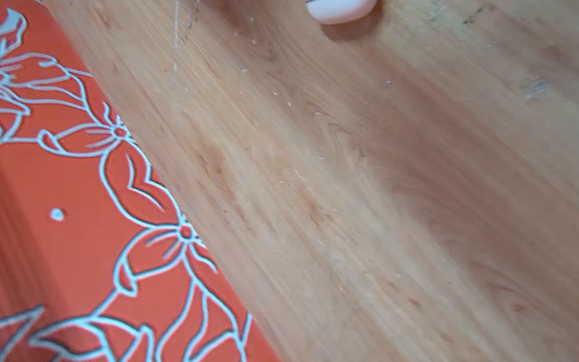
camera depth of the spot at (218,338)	49.5 centimeters
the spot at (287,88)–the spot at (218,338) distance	36.3 centimeters
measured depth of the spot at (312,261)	34.2 centimeters
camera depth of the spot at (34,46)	72.0 centimeters
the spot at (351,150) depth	25.4 centimeters
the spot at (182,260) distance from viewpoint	54.7 centimeters
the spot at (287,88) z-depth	28.5 centimeters
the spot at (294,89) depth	27.9 centimeters
